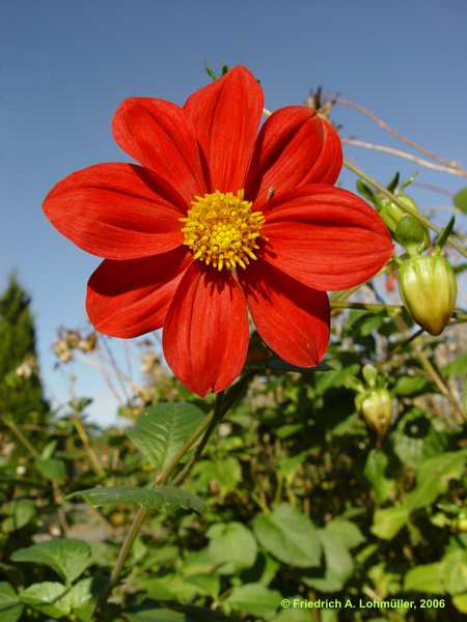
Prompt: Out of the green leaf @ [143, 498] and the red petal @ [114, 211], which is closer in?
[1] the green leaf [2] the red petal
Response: 1

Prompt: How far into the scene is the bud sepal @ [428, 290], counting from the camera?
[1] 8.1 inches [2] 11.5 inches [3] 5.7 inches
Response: 1

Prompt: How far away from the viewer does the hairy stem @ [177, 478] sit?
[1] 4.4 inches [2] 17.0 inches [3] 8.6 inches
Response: 3

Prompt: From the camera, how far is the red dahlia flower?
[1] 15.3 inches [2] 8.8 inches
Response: 2

